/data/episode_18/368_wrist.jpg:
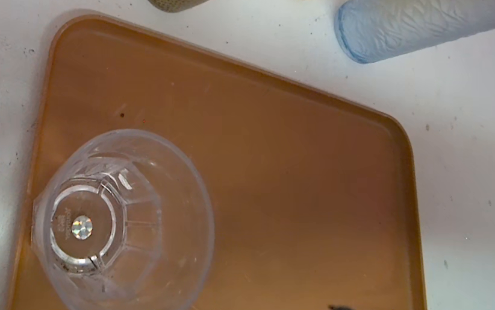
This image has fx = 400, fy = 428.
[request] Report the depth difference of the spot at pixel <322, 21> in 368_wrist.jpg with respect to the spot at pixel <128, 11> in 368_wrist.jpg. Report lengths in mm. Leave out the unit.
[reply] 151
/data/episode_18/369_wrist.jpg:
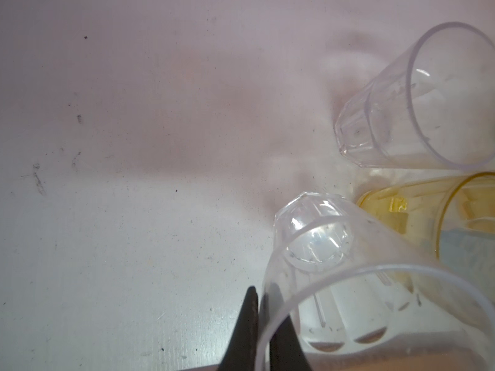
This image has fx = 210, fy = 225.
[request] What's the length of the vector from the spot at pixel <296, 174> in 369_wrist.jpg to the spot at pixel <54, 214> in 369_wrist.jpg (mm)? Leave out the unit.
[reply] 194
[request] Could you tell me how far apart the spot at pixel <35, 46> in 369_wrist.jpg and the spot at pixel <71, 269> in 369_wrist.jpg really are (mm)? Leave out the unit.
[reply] 157
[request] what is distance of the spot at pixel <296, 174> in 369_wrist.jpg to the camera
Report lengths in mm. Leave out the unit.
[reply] 193
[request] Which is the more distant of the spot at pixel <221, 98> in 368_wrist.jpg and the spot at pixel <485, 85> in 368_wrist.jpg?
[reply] spot at pixel <485, 85> in 368_wrist.jpg
